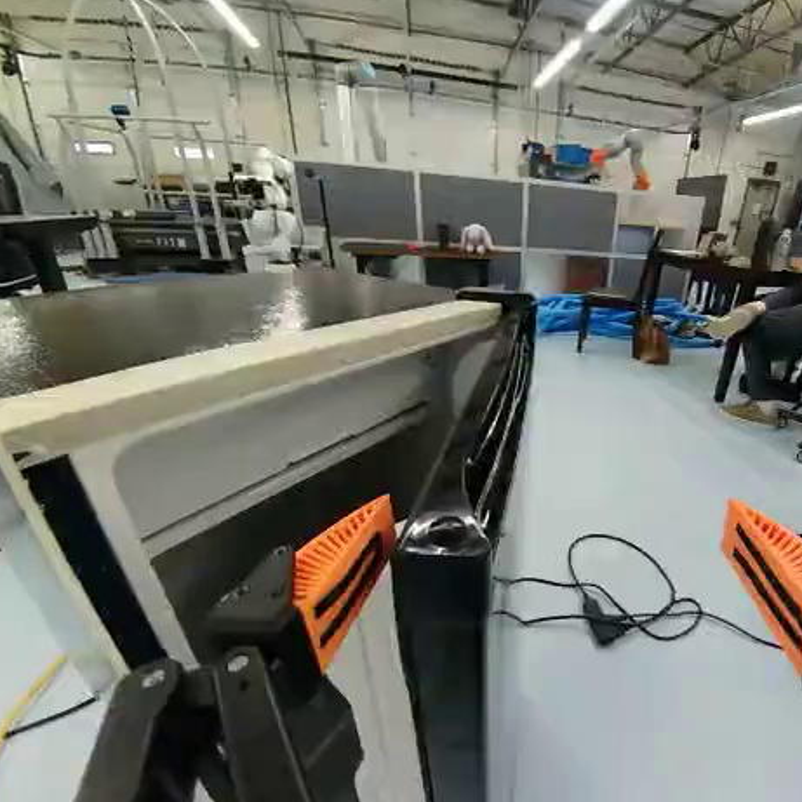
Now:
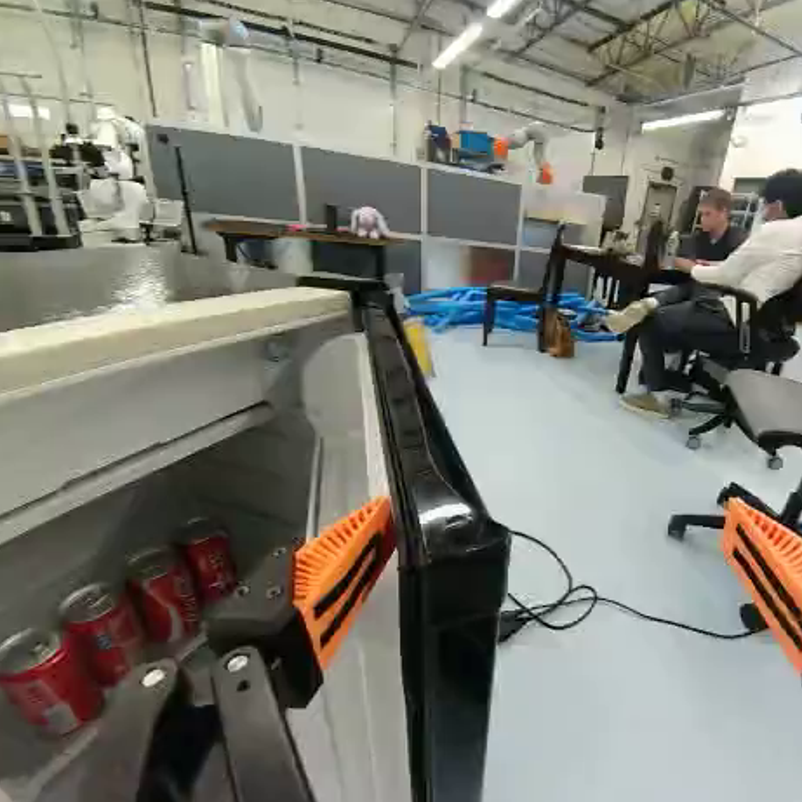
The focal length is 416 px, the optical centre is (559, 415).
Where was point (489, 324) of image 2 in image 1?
[584, 331]
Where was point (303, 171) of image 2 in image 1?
[421, 194]
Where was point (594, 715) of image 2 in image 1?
[702, 734]
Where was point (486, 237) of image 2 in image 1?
[582, 246]
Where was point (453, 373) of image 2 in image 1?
[547, 380]
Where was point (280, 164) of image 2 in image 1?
[402, 189]
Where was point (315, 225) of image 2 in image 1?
[430, 243]
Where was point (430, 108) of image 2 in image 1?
[529, 126]
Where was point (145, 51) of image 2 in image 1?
[287, 95]
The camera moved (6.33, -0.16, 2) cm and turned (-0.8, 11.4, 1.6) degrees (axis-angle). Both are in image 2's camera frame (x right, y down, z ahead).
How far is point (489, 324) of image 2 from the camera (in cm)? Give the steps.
Same point in image 1: (584, 331)
Lens distortion: small
Without the rotation = (584, 331) rotated by (0.8, -11.4, -1.6) degrees = (498, 325)
Shift in x = 498 − 489 = 9 px, too small to triangulate
Depth by eye ≈ 330.4 cm
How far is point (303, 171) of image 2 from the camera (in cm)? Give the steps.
Same point in image 1: (421, 194)
Lens distortion: small
Without the rotation = (421, 194) rotated by (0.8, -11.4, -1.6) degrees = (312, 170)
Shift in x = 312 − 303 = 9 px, too small to triangulate
Depth by eye ≈ 286.6 cm
